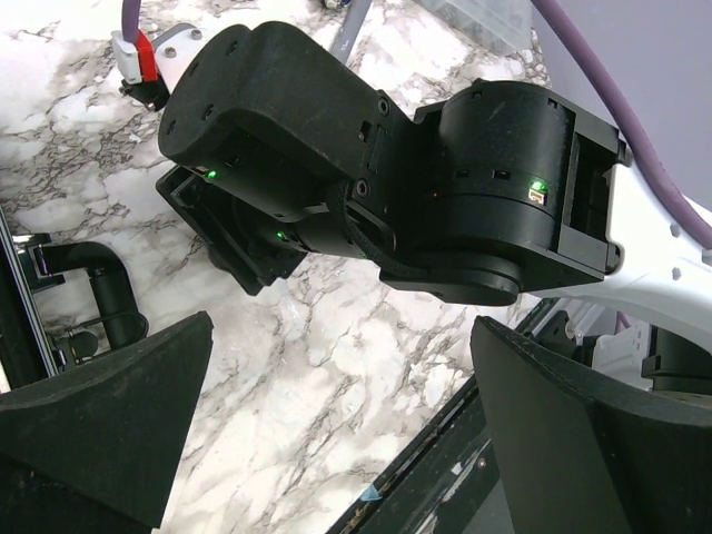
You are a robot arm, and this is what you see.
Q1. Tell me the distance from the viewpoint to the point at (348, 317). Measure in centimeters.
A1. 45.3 centimeters, roughly.

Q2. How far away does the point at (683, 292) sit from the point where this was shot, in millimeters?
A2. It's roughly 184 millimeters from the lens.

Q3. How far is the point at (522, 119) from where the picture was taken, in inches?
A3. About 6.3 inches.

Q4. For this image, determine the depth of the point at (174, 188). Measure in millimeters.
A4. 254 millimeters from the camera.

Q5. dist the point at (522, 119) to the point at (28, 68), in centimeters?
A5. Somewhere around 33.2 centimeters.

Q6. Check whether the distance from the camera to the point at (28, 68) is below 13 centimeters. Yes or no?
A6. no

